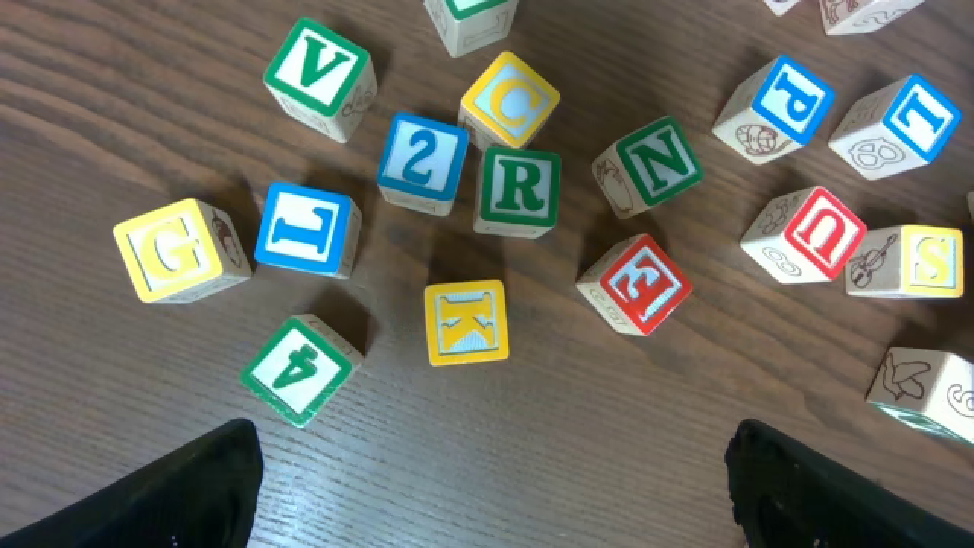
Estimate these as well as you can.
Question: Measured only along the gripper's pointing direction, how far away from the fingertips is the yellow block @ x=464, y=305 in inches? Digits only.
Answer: 3.6

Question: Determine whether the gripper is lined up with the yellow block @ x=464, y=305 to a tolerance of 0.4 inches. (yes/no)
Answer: No.

